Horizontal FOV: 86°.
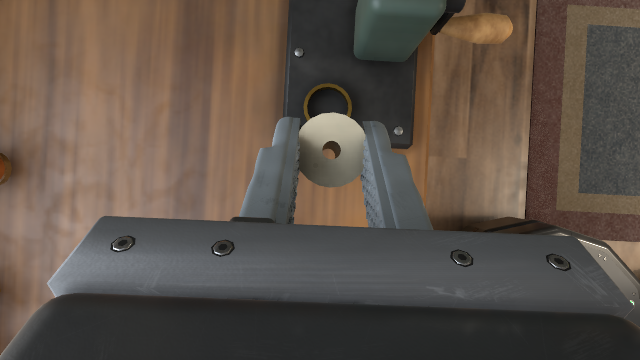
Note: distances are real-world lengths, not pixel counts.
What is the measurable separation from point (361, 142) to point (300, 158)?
0.088 feet

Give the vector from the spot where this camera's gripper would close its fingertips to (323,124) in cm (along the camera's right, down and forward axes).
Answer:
(-0.3, -0.4, -1.7)

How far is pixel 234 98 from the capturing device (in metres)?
0.320

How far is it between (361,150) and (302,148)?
2.5 cm

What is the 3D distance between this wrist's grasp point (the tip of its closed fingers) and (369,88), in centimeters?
16.3

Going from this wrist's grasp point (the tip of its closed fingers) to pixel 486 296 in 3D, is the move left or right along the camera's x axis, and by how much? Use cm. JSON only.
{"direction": "right", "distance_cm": 2.7}

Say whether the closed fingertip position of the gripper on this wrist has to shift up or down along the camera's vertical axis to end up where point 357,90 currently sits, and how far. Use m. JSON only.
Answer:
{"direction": "up", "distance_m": 0.061}

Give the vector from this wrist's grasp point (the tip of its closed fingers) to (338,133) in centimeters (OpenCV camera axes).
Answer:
(0.3, 0.0, -1.7)

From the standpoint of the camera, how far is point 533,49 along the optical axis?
1.114 m

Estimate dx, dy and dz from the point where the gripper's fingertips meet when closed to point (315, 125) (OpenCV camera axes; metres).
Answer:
(-0.007, -0.003, -0.017)

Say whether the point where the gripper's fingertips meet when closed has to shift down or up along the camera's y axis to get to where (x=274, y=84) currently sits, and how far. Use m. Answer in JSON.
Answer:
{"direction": "up", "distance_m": 0.070}

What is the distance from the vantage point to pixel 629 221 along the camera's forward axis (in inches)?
43.96

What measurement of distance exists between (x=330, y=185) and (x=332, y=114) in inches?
1.19

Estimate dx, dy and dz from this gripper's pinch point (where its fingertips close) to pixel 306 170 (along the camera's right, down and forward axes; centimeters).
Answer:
(-1.1, 1.6, -1.7)

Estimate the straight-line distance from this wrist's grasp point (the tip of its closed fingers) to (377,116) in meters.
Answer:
0.158

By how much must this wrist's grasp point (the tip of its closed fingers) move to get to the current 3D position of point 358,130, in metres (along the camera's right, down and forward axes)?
(0.011, -0.001, -0.017)

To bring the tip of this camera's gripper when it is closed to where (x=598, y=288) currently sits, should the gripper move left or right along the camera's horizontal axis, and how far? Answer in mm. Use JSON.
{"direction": "right", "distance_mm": 50}

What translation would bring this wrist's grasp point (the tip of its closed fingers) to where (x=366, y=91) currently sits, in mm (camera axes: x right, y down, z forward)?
(37, -60, 145)

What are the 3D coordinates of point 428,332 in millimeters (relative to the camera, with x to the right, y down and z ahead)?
(18, 26, 57)

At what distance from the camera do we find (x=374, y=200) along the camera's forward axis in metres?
0.114
